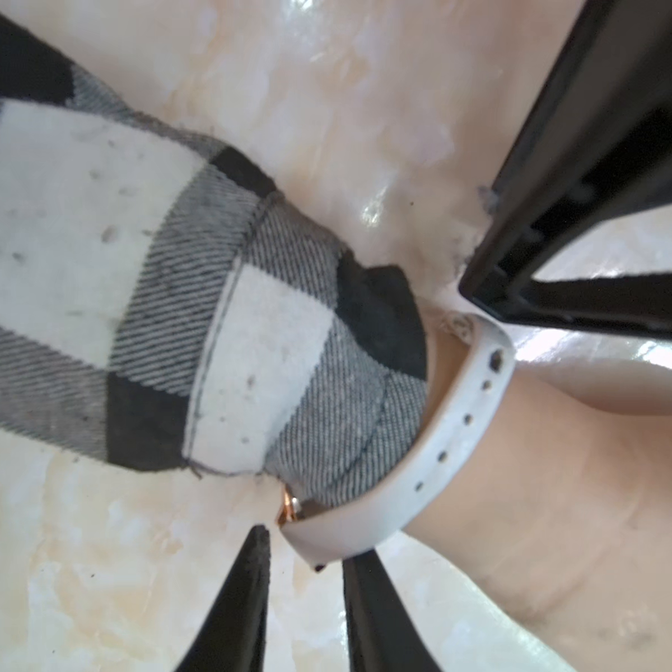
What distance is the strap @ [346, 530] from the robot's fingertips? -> About 0.026 m
